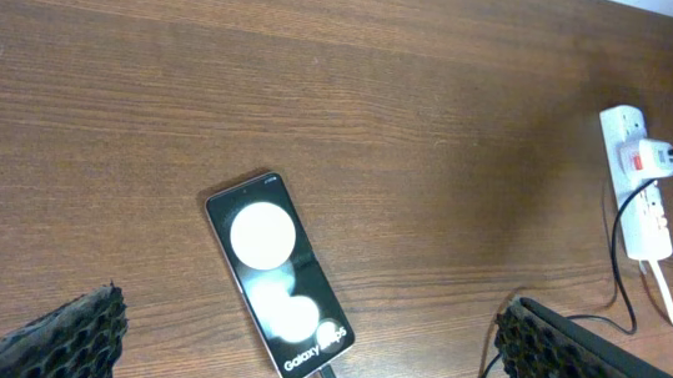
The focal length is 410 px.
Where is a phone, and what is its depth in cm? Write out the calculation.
Pixel: (282, 282)
Endpoints: (238, 186), (321, 366)
Apparent size = √((321 − 238)² + (366 − 186)²) = 198 px
Actual size ≈ 16.4 cm
Distance = focal length × actual size ÷ apparent size = 410 × 16.4 ÷ 198 = 34.0 cm
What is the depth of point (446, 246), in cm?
42.2
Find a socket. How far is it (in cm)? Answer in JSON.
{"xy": [646, 232], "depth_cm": 51.3}
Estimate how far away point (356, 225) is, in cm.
38.7
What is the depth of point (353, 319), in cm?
36.7
